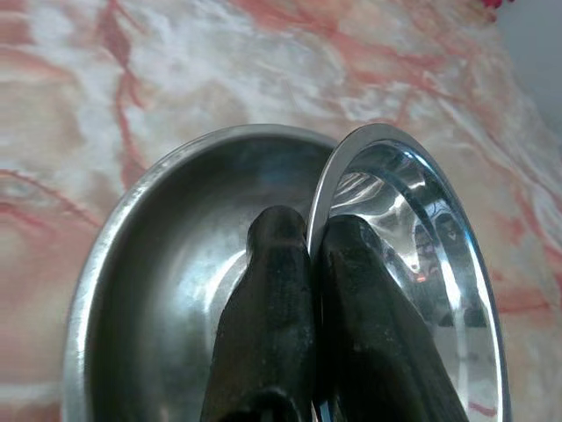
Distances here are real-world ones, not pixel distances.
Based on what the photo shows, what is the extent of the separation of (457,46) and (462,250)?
41.8cm

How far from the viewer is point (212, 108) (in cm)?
20.6

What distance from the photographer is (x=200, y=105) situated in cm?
20.2

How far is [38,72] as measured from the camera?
16.4 centimetres

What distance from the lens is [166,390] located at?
0.400ft

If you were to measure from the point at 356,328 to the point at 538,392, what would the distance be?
0.829 ft

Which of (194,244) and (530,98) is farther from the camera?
(530,98)

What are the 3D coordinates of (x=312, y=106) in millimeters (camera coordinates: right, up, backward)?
(22, 73, -253)

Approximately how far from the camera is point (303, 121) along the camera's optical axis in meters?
0.240

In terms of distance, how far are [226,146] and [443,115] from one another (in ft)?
0.927

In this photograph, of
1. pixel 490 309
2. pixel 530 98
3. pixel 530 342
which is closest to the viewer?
pixel 490 309

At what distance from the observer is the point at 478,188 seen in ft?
1.045

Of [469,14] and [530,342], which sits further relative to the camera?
[469,14]

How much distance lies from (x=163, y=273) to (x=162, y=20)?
169 mm

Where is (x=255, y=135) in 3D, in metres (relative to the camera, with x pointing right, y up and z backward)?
(-0.012, 0.033, -0.162)

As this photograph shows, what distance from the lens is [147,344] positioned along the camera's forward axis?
0.122m

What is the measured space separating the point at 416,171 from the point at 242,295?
0.408ft

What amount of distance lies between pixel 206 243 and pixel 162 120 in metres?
0.075

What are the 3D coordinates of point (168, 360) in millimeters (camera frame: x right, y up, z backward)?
(-41, -55, -127)

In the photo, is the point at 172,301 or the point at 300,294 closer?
the point at 300,294

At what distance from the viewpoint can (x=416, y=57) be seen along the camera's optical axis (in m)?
0.392

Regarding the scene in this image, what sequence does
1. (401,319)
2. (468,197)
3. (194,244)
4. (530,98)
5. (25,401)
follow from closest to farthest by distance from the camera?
(401,319) < (25,401) < (194,244) < (468,197) < (530,98)

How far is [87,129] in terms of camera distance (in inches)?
6.40
